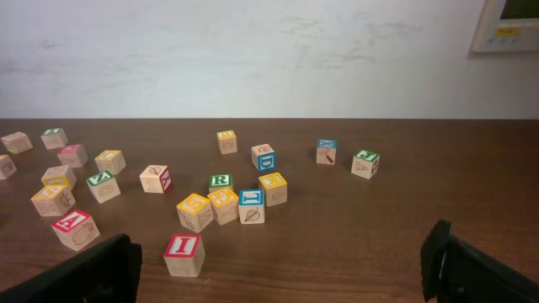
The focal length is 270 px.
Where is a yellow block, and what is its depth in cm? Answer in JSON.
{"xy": [195, 201], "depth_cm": 33.7}
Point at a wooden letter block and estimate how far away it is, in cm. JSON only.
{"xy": [53, 201], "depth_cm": 35.6}
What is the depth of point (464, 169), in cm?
42.5
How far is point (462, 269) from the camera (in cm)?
7.3
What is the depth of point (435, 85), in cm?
55.9
